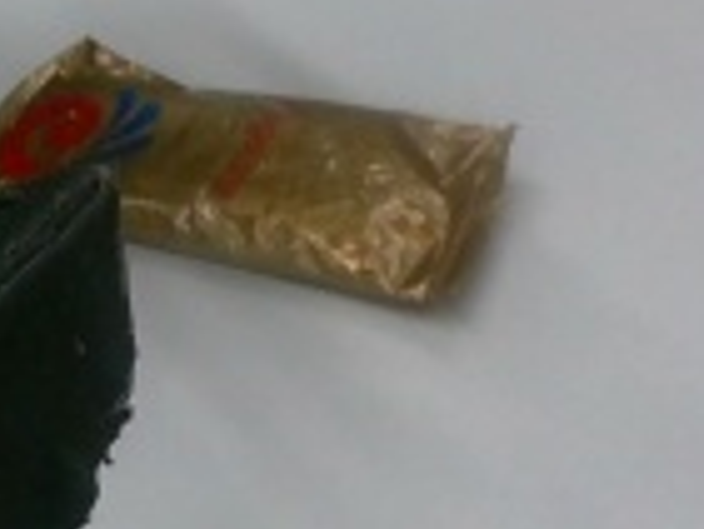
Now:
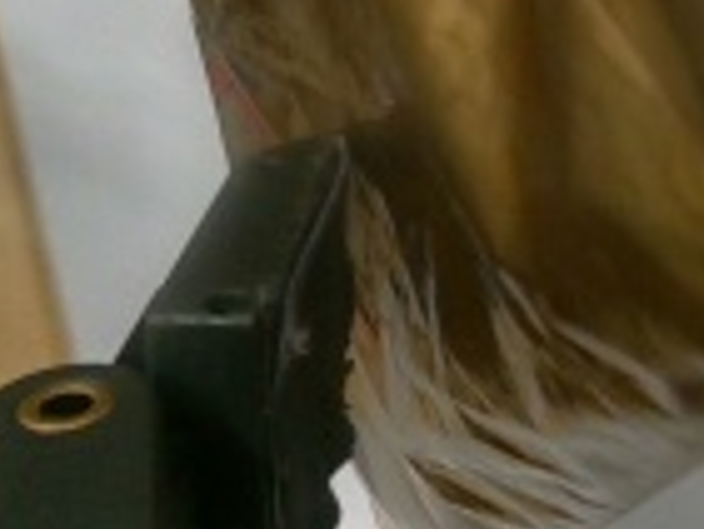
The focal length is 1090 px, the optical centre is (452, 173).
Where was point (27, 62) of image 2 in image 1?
out of view
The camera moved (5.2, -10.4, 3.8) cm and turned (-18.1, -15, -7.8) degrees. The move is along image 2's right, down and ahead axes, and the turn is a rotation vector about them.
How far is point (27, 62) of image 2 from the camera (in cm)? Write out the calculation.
In image 1: out of view, so can't triangulate
Estimated depth ≈ 38.2 cm
